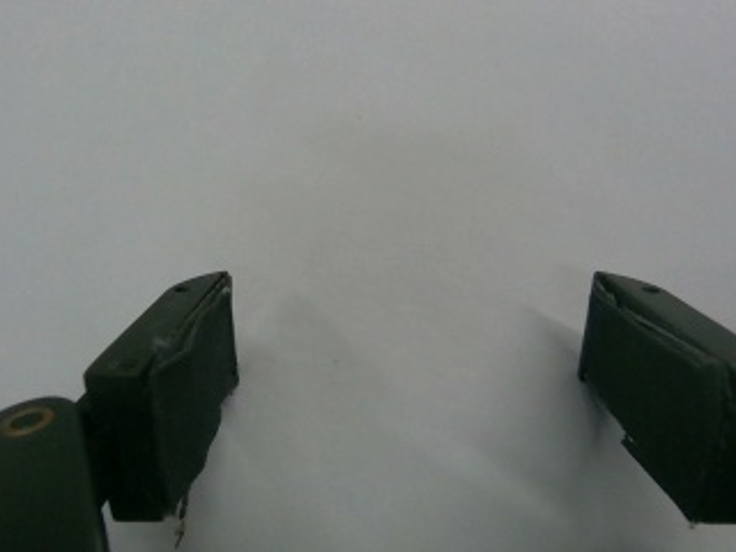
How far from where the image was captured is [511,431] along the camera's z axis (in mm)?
100

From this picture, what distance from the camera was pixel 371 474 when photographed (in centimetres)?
9.6

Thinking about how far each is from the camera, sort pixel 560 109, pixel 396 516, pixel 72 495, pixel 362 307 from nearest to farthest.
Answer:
pixel 72 495, pixel 396 516, pixel 362 307, pixel 560 109

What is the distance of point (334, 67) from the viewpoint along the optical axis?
0.496 ft

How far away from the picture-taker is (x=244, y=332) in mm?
110

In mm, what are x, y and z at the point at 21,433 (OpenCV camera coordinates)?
(-41, 19, 59)

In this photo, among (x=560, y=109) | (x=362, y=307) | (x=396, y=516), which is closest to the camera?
(x=396, y=516)

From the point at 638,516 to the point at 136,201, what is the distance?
5.17 inches

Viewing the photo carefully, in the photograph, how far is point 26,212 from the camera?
0.125 metres

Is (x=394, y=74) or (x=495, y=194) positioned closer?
(x=495, y=194)

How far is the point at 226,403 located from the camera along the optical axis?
0.103 metres

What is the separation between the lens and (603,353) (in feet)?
0.275

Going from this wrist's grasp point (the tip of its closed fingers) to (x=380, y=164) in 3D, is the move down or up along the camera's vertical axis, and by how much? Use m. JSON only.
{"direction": "up", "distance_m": 0.036}

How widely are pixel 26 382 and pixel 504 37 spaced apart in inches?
6.40

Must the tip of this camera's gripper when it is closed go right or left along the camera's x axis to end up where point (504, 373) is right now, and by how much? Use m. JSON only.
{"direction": "right", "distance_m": 0.020}

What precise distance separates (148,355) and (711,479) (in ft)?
0.240

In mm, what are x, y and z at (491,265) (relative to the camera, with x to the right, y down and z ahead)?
(29, -2, 118)

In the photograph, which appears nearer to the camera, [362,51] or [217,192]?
[217,192]

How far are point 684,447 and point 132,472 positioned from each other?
7.3cm

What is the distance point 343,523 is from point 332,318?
4.1cm

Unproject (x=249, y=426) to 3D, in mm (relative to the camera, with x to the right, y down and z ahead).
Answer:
(-24, 30, 101)

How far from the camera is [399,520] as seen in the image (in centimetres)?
9.3

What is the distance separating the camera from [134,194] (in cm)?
12.8

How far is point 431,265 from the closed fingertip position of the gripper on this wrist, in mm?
12

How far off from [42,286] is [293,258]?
0.191ft

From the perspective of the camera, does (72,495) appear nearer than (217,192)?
Yes

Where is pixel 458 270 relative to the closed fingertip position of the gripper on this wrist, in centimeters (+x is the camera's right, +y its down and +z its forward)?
(1.3, -0.8, 0.5)
